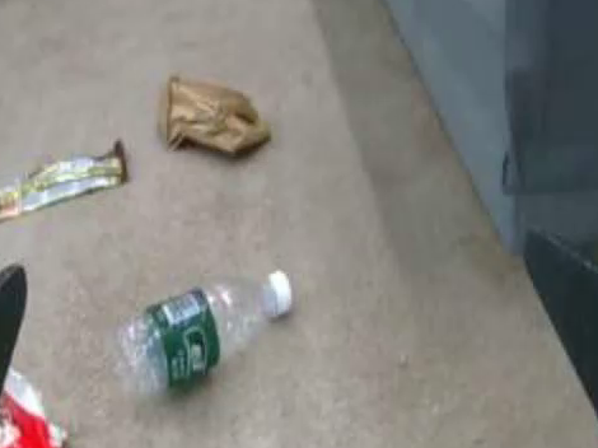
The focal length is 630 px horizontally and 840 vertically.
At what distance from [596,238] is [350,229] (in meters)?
0.24

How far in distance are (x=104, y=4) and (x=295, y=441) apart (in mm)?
1009

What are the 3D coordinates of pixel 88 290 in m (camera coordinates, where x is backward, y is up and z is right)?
(-0.704, -0.058, -0.242)

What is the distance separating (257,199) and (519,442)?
1.232ft

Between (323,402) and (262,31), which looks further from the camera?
(262,31)

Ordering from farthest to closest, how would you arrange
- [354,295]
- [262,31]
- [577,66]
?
[262,31] → [354,295] → [577,66]

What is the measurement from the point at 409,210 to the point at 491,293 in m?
0.13

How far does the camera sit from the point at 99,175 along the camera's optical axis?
33.70 inches

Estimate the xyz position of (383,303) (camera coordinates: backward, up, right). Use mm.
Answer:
(-645, -59, 83)

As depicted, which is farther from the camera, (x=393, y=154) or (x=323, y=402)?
(x=393, y=154)

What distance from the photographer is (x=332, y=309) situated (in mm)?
645

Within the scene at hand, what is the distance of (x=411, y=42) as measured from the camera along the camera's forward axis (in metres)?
0.87

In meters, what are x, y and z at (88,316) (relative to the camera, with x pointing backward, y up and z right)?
(-0.675, -0.076, -0.232)

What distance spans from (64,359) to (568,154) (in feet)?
1.62

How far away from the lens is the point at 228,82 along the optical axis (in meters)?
1.00

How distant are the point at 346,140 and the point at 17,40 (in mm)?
783

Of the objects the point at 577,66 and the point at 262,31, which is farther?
the point at 262,31

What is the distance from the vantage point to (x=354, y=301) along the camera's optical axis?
2.132ft

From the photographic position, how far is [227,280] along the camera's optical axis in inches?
27.09

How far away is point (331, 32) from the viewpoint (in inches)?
42.31

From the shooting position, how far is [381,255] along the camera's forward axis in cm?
69.2

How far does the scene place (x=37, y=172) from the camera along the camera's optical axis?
2.878 feet

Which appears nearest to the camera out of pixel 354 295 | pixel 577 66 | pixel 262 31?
pixel 577 66
